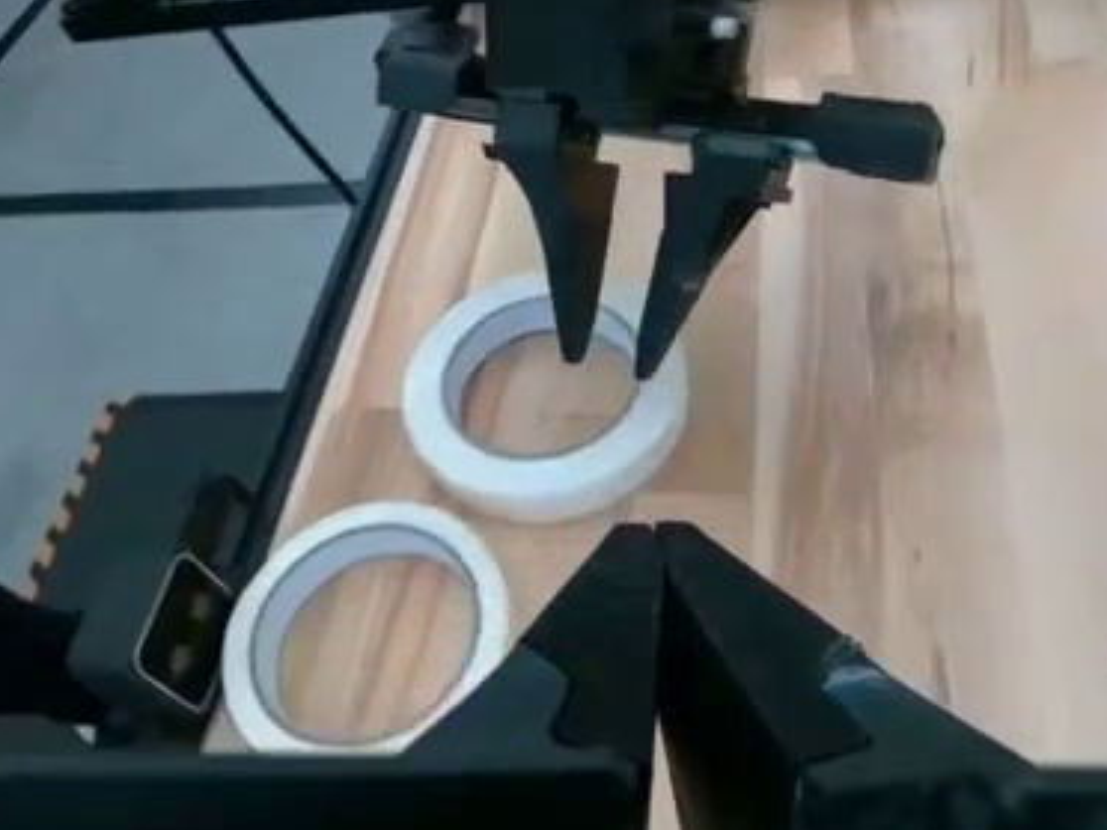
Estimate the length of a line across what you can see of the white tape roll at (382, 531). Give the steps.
Actual size ≈ 9.9 cm
Edges: (227, 629), (507, 629)
Size in the image = 507 − 227 = 280 px
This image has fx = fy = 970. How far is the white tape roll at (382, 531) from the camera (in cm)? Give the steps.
Depth = focal length × actual size ÷ size in the image = 970 × 9.9 ÷ 280 = 34.3 cm
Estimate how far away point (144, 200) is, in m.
2.042
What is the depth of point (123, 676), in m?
0.296
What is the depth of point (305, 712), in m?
0.335
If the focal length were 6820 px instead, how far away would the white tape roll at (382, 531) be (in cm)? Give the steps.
Depth = focal length × actual size ÷ size in the image = 6820 × 9.9 ÷ 280 = 241.1 cm
